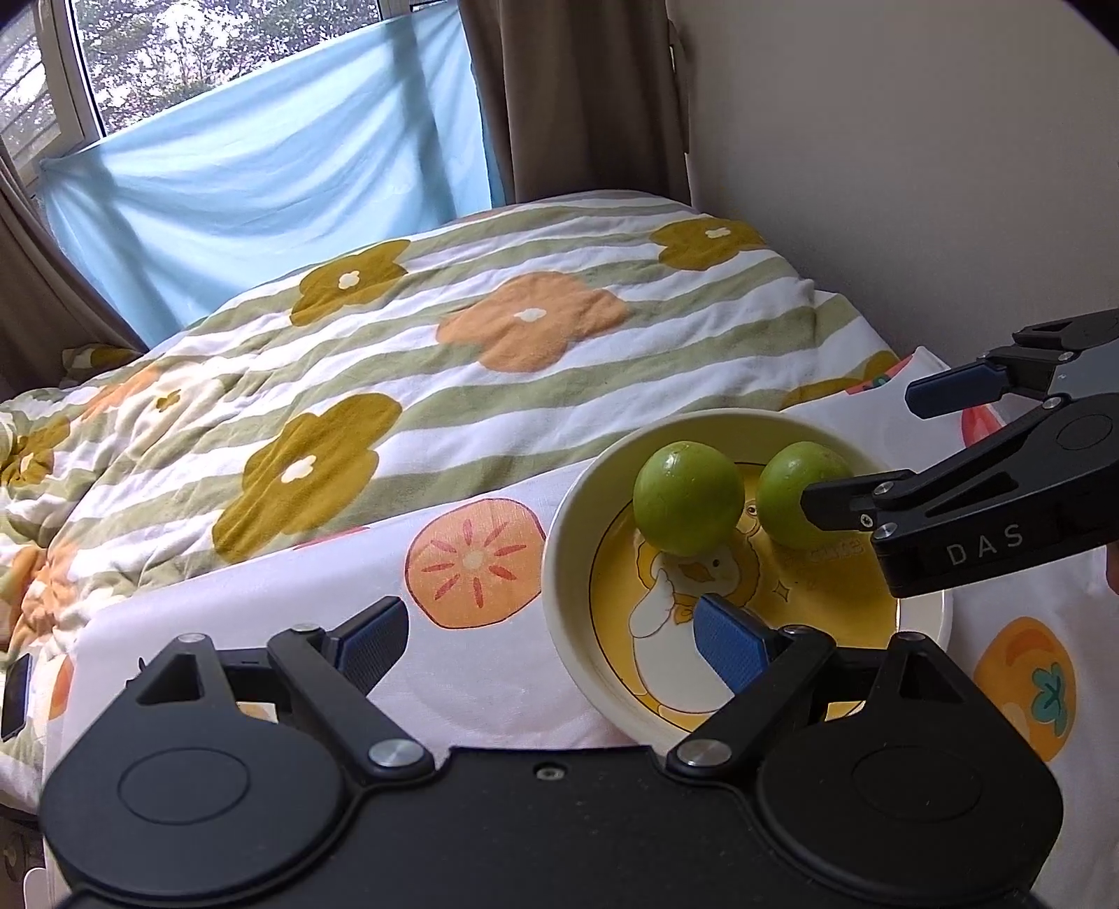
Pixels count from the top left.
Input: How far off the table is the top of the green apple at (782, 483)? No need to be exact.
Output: It reaches 5 centimeters.
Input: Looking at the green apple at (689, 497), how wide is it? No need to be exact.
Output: Around 5 centimeters across.
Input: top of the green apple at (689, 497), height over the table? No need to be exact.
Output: Its top is 5 centimeters up.
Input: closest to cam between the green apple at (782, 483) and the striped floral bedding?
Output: The green apple, by the look of it.
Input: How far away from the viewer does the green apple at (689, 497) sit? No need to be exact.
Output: The green apple at (689, 497) sits about 23 centimeters away.
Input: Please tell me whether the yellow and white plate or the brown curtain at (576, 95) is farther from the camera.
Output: The farther one is the brown curtain.
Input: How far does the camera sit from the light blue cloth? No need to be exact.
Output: Close to 111 centimeters.
